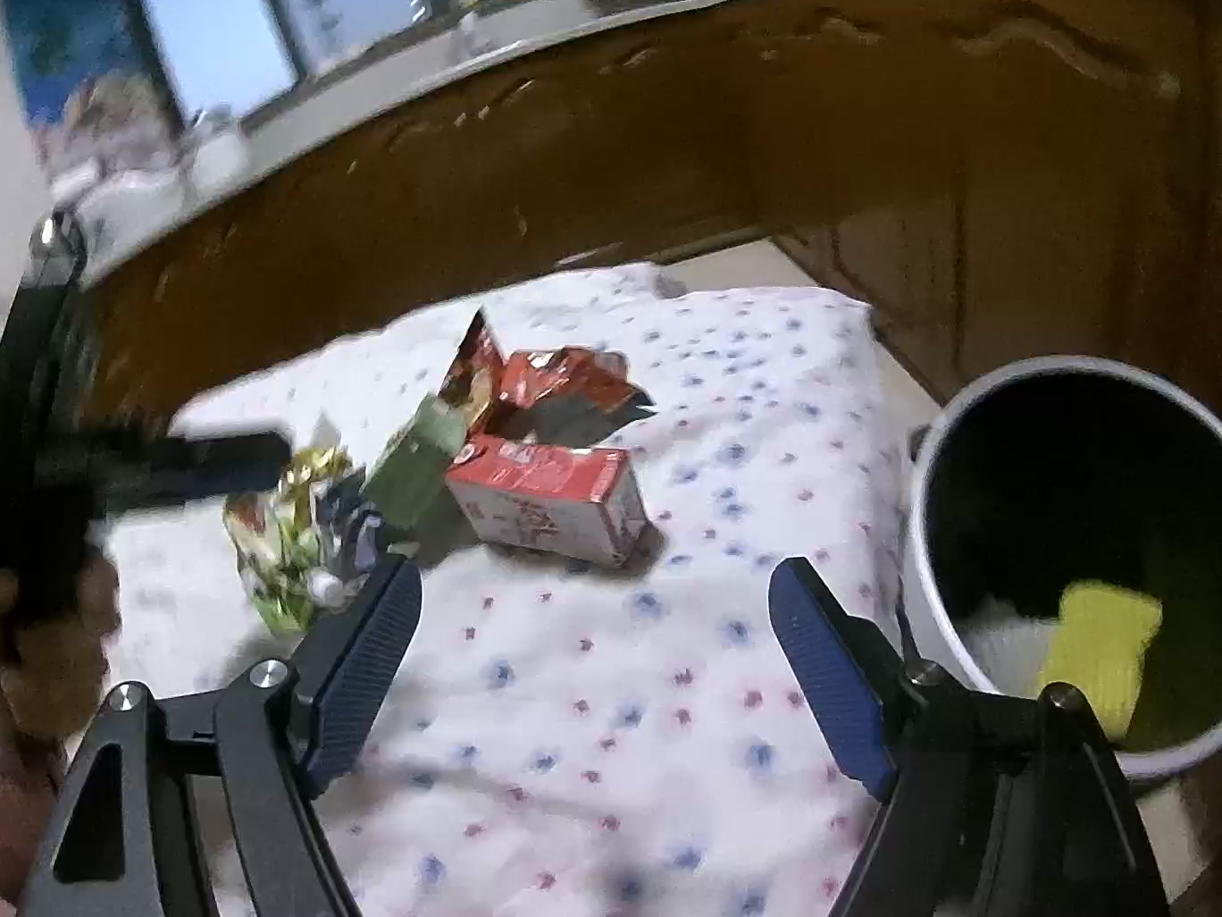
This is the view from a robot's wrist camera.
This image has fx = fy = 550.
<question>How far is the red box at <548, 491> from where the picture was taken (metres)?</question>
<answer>0.228</answer>
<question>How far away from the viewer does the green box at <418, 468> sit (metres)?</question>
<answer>0.259</answer>
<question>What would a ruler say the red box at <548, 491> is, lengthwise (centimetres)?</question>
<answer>9.2</answer>
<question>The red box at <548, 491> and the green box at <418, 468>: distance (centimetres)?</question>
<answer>7.3</answer>
